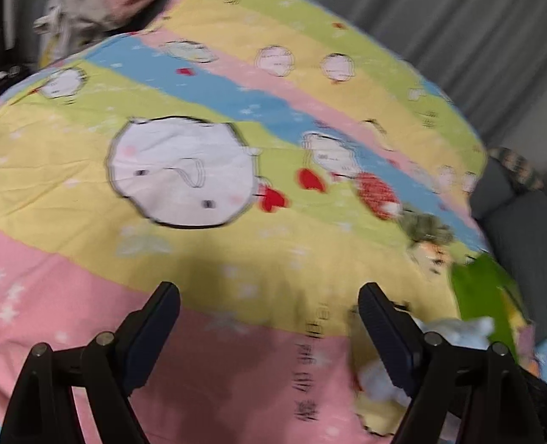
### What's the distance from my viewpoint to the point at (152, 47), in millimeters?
~317 millimeters

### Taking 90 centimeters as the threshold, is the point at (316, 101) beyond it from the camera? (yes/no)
no

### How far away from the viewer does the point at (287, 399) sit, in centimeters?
~14.1 centimeters

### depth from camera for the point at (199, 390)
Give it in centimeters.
~12.3 centimeters

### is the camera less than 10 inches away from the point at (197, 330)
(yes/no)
yes

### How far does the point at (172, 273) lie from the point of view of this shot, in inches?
~6.4 inches

